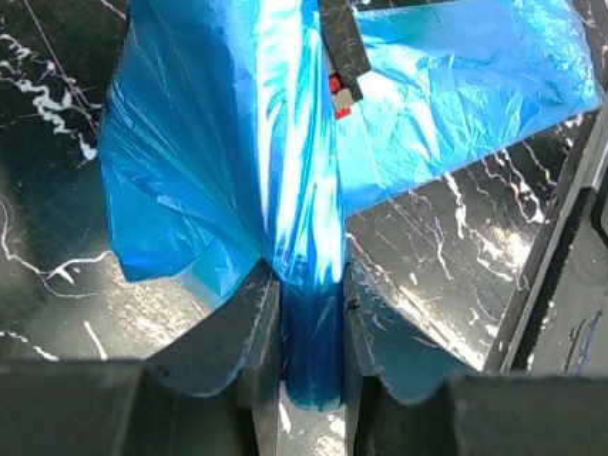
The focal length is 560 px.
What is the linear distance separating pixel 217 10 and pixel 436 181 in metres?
0.269

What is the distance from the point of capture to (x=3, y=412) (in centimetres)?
3.3

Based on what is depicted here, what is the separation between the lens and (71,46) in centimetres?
23.6

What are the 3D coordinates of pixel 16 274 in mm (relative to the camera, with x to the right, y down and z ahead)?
(-113, 18, 221)

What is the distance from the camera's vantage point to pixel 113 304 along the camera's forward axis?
0.242 metres

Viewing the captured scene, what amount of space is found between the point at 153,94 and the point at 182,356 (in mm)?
81

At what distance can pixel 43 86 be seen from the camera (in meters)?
0.229

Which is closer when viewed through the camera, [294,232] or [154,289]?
[294,232]

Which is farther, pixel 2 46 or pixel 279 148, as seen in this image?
pixel 2 46

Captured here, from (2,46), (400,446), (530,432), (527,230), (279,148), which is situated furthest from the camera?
(527,230)

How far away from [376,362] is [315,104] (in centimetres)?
6.1

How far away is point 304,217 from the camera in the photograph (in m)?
0.121

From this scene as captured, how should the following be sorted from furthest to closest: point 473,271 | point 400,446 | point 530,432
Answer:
1. point 473,271
2. point 400,446
3. point 530,432

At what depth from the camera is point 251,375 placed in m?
0.080

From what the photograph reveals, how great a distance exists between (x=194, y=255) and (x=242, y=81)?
0.205ft

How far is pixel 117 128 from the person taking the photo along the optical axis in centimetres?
15.4

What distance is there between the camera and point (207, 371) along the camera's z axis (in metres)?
0.076

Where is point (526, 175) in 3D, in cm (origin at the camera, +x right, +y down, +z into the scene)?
(17.4, -4.1, 42.7)

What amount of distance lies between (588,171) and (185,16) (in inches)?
18.10

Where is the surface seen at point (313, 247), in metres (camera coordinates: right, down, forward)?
(0.002, 0.004, 0.121)

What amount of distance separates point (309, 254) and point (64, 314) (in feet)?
0.492

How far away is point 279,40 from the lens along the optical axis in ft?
0.385

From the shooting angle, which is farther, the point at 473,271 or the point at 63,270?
the point at 473,271
